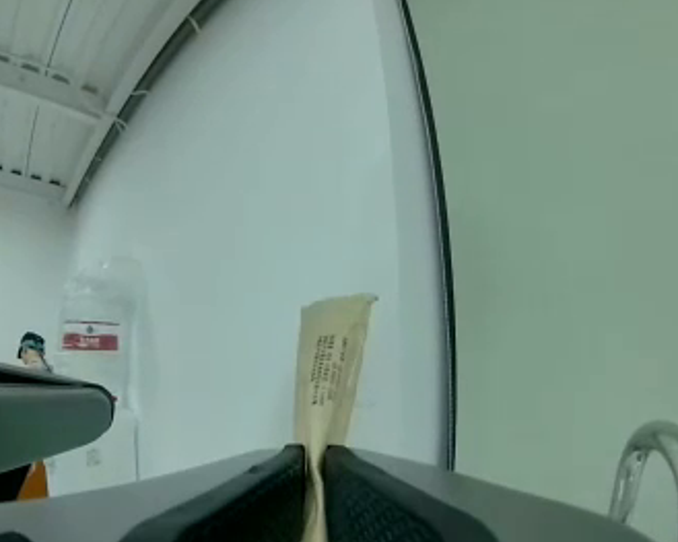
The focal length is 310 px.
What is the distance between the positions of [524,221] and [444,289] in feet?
0.596

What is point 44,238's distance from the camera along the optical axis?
2697 mm

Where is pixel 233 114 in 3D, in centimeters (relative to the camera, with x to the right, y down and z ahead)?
(-30.2, -46.7, 84.0)

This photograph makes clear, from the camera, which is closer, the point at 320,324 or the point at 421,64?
the point at 320,324

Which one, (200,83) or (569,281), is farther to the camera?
(200,83)

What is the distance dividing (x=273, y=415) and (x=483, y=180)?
22.75 inches

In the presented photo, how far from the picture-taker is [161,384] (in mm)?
801

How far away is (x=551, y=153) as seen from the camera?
1.598ft

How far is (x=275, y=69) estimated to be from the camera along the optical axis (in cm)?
76.2

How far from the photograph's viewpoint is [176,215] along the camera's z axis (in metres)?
0.945

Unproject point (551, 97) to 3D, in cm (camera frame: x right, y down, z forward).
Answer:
(40.5, -33.1, 50.0)

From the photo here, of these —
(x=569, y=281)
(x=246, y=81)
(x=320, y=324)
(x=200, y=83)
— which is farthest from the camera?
(x=200, y=83)

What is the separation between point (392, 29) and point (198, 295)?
81.8cm

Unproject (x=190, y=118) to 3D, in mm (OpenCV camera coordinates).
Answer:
(-564, -603, 1073)

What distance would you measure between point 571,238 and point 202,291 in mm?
781

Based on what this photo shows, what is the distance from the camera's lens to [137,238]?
1.161 m

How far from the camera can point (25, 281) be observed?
247.6cm

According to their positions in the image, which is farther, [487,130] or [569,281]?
[487,130]

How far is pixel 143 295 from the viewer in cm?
99.5

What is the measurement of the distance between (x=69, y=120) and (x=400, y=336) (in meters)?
3.111

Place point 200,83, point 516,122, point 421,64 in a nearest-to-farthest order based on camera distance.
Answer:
point 516,122, point 421,64, point 200,83

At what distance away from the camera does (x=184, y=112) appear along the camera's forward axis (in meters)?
1.136

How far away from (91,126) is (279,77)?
7.989 ft
